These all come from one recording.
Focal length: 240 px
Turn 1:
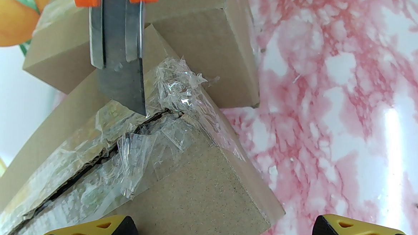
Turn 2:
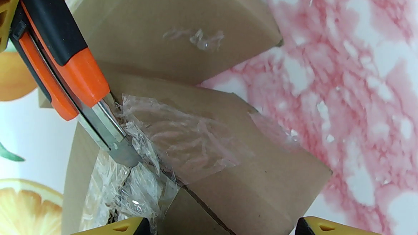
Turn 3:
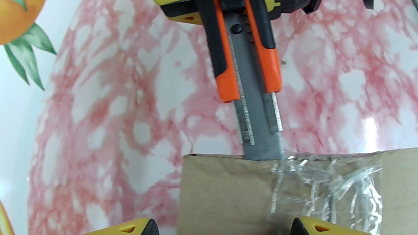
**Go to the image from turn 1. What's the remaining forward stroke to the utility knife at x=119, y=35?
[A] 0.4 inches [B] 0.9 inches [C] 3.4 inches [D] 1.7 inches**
A

